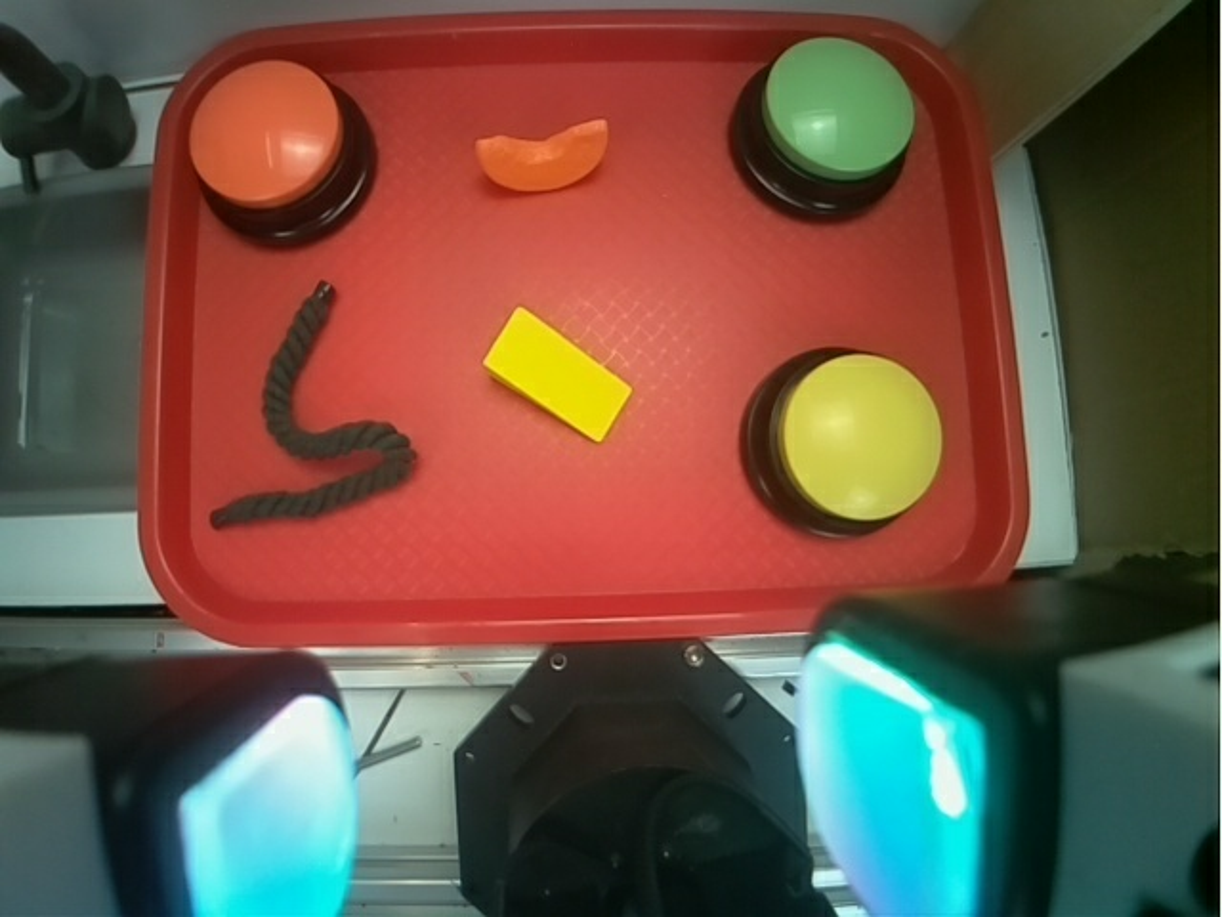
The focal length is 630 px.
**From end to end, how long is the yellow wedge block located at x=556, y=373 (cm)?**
Approximately 6 cm

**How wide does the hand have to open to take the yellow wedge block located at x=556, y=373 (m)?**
Approximately 0.03 m

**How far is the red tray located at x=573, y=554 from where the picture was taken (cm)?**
Approximately 29 cm

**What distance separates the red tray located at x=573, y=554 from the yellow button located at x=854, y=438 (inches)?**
Approximately 5 in

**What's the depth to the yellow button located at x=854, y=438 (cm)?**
Approximately 26 cm

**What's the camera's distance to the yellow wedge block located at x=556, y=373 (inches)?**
Approximately 11 in

